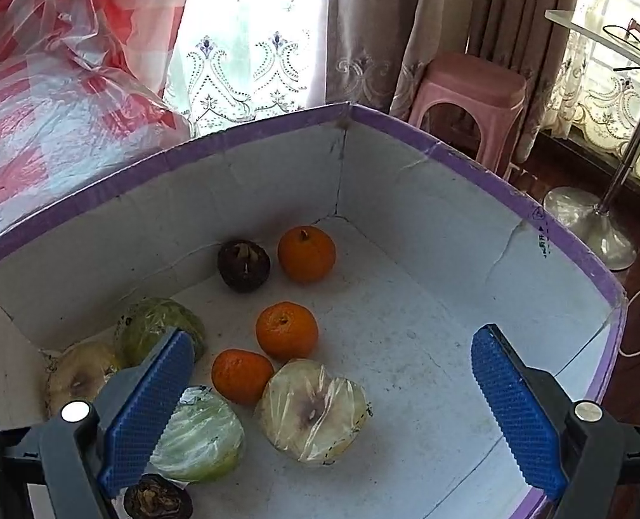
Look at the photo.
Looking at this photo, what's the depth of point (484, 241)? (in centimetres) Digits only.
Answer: 25.2
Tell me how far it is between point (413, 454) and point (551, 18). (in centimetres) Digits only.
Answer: 99.1
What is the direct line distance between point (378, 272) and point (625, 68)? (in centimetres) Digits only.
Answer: 151.9
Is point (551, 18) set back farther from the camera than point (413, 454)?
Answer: Yes
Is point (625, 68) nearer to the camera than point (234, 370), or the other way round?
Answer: point (234, 370)
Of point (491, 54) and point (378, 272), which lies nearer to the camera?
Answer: point (378, 272)
